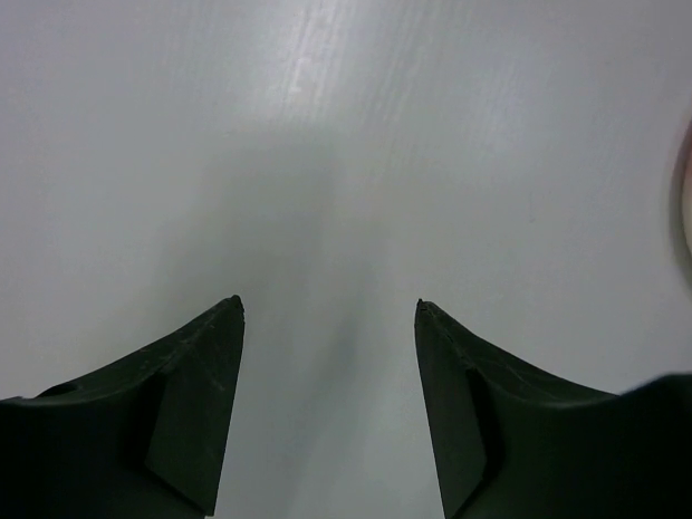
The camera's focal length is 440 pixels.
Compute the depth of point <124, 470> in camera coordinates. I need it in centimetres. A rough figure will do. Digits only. 7
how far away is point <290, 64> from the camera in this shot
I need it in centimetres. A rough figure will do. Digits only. 21
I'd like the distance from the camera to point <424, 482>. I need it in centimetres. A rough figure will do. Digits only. 28
